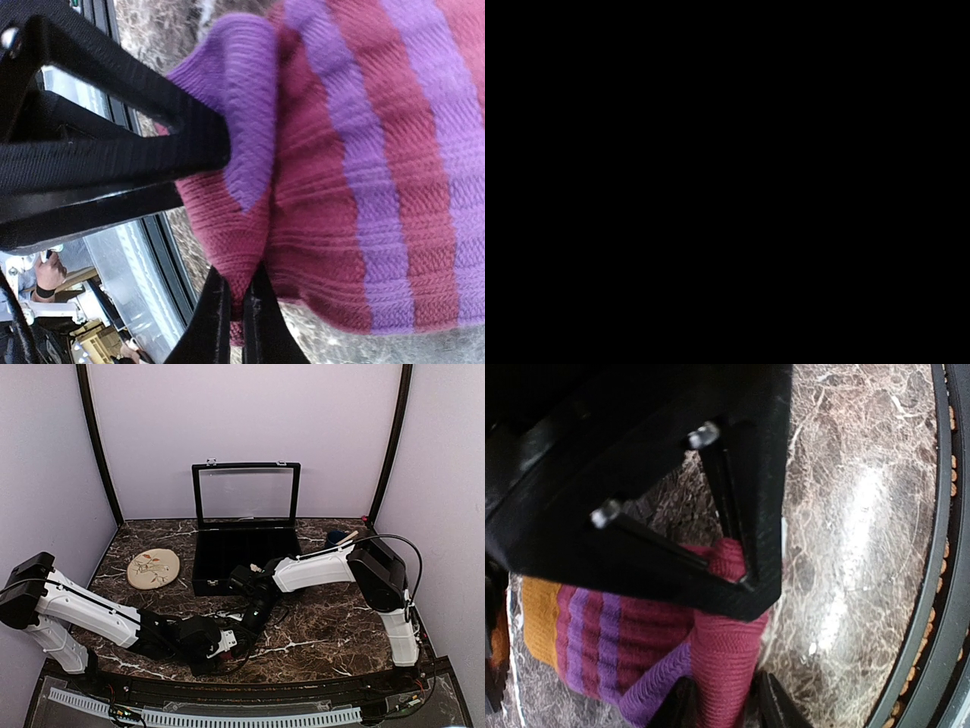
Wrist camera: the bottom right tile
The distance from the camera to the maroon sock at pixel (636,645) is 10 centimeters.
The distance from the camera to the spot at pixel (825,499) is 11 centimeters.
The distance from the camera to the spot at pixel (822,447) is 11 centimeters.
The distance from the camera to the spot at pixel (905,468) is 10 centimeters.
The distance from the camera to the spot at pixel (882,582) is 10 centimeters.
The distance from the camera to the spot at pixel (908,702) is 9 centimeters.
